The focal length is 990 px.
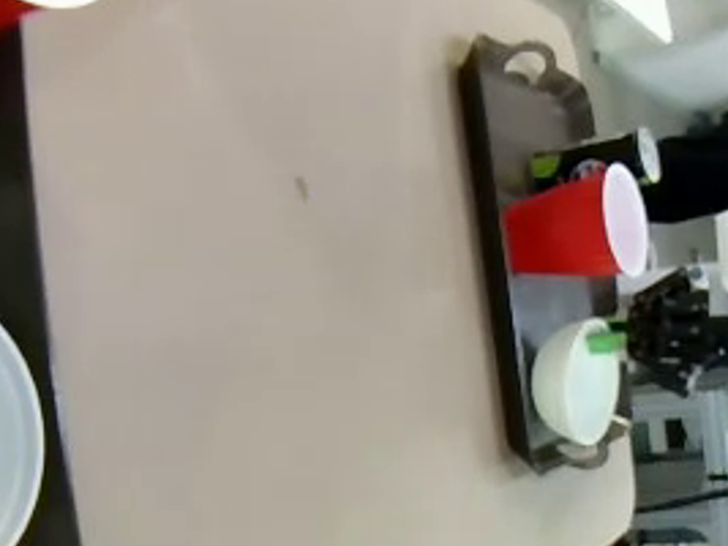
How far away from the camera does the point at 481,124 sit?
853 mm

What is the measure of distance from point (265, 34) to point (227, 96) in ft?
0.21

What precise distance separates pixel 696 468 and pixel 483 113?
2.21 meters

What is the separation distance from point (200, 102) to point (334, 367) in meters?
0.20

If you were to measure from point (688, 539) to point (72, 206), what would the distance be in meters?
2.56

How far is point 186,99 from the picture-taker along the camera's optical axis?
571 millimetres

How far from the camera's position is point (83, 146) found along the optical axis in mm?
491

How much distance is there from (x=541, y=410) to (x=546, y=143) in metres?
0.27

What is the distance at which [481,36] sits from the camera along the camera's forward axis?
2.867ft

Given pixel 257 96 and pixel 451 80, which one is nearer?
pixel 257 96

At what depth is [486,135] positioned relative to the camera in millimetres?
849

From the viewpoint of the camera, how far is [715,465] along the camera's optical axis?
2.71 m

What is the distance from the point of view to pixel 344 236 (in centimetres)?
68.9

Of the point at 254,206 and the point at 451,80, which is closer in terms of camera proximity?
the point at 254,206

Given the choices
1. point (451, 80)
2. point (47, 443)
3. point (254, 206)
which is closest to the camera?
point (47, 443)

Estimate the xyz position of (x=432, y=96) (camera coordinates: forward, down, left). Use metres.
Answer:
(0.824, -0.149, -0.056)

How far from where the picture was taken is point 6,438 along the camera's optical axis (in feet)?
1.25

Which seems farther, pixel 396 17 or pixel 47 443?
pixel 396 17

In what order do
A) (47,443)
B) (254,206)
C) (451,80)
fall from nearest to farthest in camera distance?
(47,443) → (254,206) → (451,80)

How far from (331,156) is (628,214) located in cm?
29.6

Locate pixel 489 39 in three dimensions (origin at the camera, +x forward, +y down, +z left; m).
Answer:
(0.884, -0.215, -0.112)

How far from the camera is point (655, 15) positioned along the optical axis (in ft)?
5.34

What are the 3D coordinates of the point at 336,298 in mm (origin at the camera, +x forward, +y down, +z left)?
(670, 17, 18)
